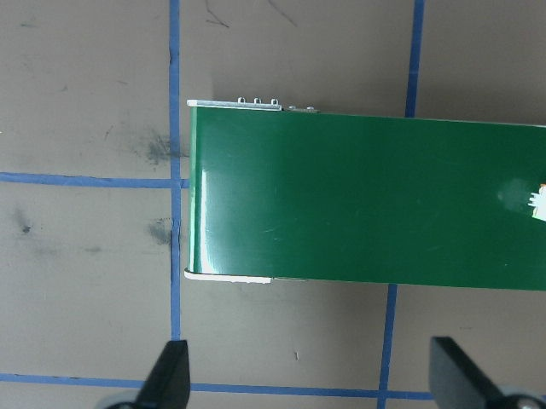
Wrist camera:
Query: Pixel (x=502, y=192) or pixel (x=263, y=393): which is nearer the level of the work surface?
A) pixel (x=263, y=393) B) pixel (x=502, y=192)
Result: A
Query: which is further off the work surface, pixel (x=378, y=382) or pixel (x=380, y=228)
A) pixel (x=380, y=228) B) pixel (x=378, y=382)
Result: A
